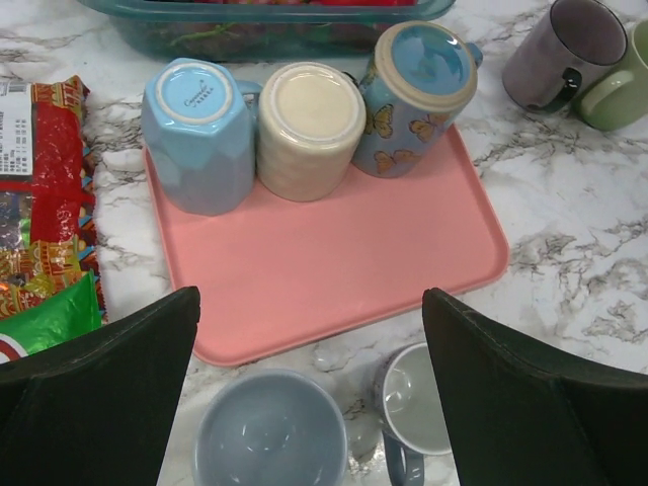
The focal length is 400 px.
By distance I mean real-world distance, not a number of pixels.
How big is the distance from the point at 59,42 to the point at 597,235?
578mm

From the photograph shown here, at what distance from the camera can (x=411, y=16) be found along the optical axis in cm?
35.5

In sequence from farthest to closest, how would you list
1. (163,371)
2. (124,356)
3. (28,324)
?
(28,324) → (163,371) → (124,356)

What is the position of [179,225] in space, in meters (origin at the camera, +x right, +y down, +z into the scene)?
(-0.126, -0.019, 0.338)

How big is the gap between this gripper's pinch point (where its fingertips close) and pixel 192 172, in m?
0.173

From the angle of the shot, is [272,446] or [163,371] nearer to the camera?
[163,371]

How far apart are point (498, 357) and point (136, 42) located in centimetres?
41.0

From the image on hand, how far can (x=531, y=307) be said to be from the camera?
1.261ft

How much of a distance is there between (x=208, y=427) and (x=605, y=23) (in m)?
0.527

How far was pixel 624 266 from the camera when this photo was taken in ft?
1.381

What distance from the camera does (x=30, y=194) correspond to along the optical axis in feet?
0.942

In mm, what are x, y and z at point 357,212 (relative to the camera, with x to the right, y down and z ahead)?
(29, -34, 375)

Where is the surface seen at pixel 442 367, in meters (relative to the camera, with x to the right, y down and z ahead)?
(0.037, 0.038, 0.125)

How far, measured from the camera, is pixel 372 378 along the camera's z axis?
0.334 metres

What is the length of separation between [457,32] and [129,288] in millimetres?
460

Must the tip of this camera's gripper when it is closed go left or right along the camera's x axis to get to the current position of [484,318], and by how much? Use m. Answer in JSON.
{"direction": "right", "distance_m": 0.050}

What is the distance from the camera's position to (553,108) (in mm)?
400

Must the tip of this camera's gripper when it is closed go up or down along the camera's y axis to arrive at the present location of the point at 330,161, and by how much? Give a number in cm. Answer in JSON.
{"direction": "up", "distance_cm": 8.5}

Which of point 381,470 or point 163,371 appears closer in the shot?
point 163,371

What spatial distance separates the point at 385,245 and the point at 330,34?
0.215 m

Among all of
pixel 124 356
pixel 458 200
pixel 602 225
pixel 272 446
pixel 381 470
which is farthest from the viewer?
pixel 602 225

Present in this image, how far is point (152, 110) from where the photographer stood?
24.7cm

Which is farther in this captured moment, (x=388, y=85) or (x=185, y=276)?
(x=185, y=276)

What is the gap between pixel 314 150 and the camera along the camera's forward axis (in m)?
0.290

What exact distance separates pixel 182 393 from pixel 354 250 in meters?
0.185

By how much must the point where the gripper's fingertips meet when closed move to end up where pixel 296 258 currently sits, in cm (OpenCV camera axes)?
(-2.0, -0.9, 20.1)

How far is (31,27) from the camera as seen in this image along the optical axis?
0.367 meters
